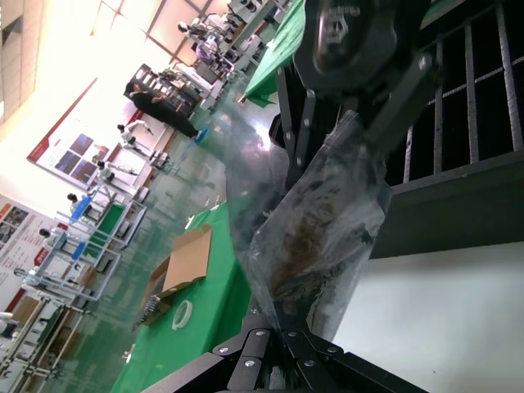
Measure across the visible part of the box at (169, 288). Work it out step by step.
Actual size ~ 44.0 cm
Edges: (145, 324), (210, 227)
Size in pixels = sqrt((210 - 145)**2 + (324 - 227)**2) = 117 px
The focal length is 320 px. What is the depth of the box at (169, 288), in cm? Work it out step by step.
Distance = focal length * actual size / size in pixels = 320 * 44.0 / 117 = 120.3 cm
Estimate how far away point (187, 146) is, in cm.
681.7
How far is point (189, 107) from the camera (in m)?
6.955
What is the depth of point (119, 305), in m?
4.723
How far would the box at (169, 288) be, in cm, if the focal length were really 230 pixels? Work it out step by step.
Distance = focal length * actual size / size in pixels = 230 * 44.0 / 117 = 86.5 cm
